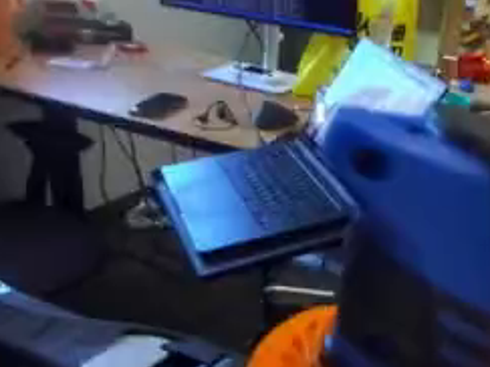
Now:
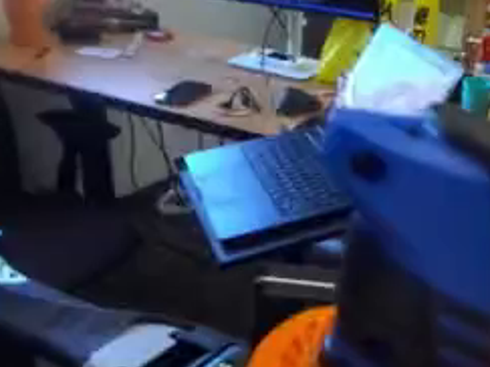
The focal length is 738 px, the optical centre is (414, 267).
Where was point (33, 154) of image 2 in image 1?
[1, 164]
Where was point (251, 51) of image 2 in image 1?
[227, 64]
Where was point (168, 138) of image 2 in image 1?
[140, 150]
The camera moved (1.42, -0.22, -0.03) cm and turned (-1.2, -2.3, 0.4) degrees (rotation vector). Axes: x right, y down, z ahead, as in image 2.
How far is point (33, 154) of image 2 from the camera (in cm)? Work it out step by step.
In image 1: (1, 164)
Lens distortion: small
Corrected for the turn = (1, 164) rotated by (1.2, 2.3, -0.4) degrees = (37, 153)
Shift in x = 37 − 33 = 4 px, too small to triangulate
Depth ≈ 222.7 cm
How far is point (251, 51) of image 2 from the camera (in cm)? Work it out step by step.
In image 1: (227, 64)
Lens distortion: small
Corrected for the turn = (227, 64) rotated by (1.2, 2.3, -0.4) degrees = (256, 50)
Shift in x = 256 − 251 = 5 px, too small to triangulate
Depth ≈ 213.6 cm
